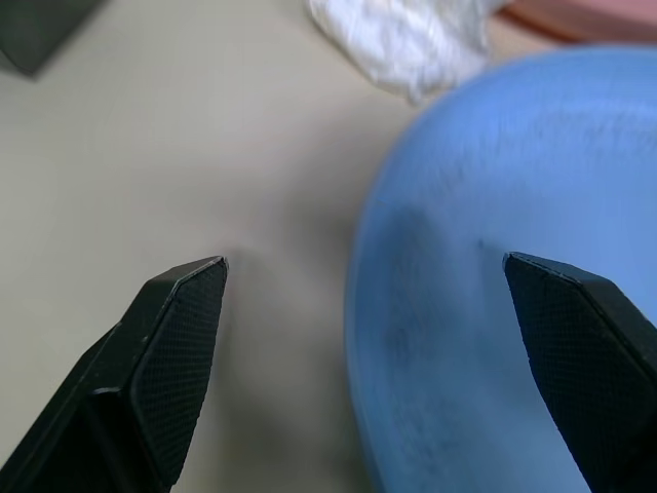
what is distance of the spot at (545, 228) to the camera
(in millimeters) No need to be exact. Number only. 133
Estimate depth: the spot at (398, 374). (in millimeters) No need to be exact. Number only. 109
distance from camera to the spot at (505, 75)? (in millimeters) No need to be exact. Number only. 129
